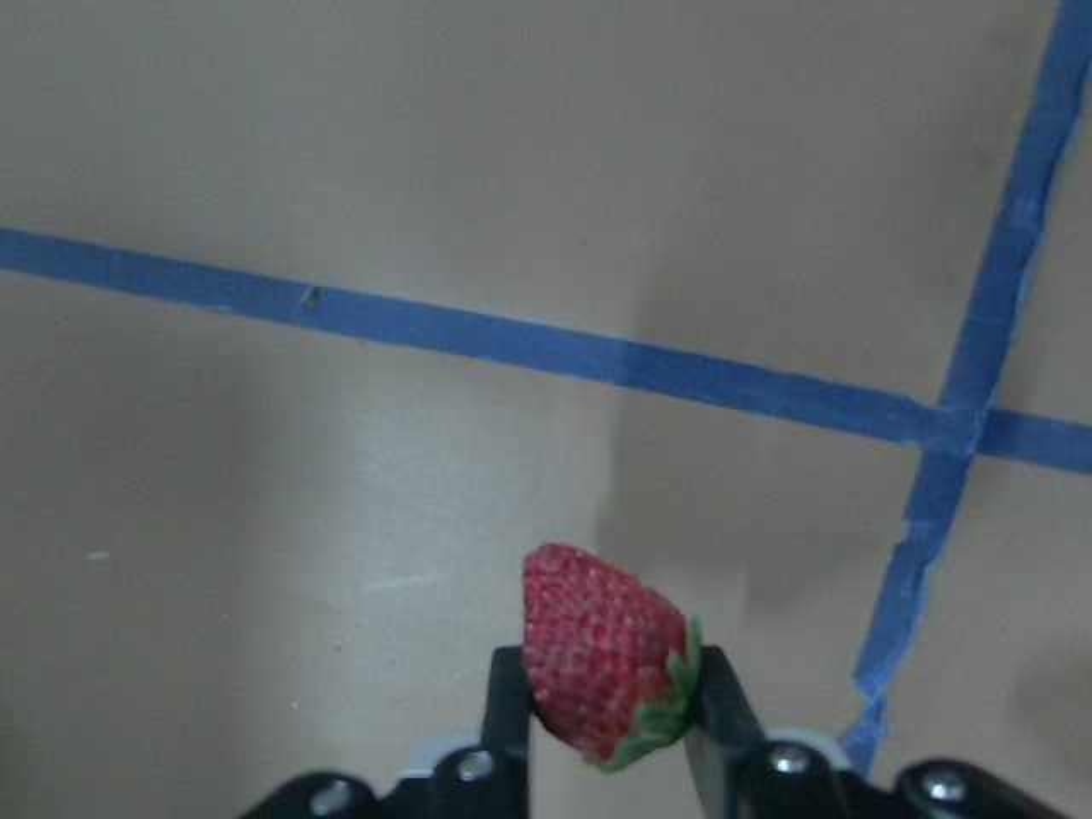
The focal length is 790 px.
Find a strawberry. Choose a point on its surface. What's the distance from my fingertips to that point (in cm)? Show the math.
Where the fingertips would meet: pixel (608, 697), depth ≈ 16.0 cm
Strawberry: pixel (611, 656), depth ≈ 12.8 cm
Ahead = object depth − fingertip depth = 12.8 − 16.0 = -3.2 cm
Right of the fingertips ≈ -0.2 cm
Down from the fingertips ≈ -1.9 cm
Straight-line distance = √(ahead² + right² + down²) = √((-3.2)² + (-0.2)² + (-1.9)²) = 3.7 cm
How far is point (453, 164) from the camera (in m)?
0.16
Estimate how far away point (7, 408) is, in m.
0.19
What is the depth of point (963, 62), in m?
0.14
